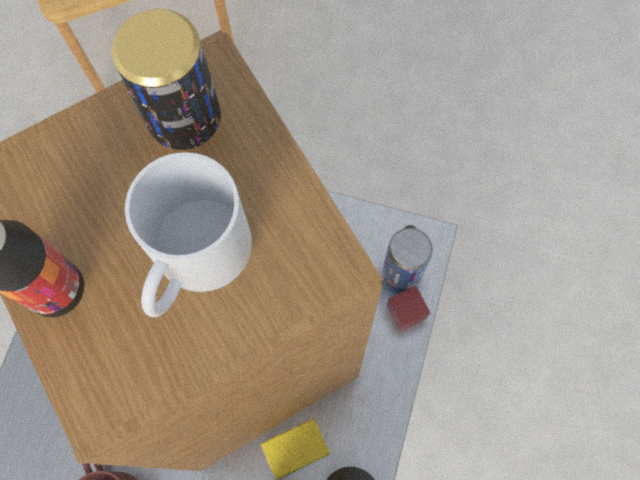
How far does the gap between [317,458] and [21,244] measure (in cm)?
70.9

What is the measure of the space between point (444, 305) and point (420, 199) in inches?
11.93

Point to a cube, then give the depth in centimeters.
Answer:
[408,308], 116.5 centimeters

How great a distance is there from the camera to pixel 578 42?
2236mm

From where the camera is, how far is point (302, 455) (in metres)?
1.121

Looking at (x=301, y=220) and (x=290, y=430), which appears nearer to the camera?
(x=301, y=220)

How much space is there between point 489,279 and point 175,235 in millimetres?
1500

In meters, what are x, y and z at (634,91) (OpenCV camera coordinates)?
(0.905, -0.427, 2.185)

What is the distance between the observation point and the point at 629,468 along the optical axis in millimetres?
1873

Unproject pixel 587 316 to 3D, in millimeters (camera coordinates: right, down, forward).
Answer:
(701, 200, 1989)

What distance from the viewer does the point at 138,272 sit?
636mm

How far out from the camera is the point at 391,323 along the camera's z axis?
47.53 inches

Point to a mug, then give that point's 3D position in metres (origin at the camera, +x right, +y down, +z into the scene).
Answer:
[104, 477], at (-0.322, 0.355, 1.136)

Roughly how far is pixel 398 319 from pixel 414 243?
129 millimetres

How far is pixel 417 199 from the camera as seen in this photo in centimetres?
209.5

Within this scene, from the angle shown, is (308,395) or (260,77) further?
(260,77)

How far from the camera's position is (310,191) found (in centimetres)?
65.6

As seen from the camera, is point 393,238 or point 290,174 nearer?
point 290,174

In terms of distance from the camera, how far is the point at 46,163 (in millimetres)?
667
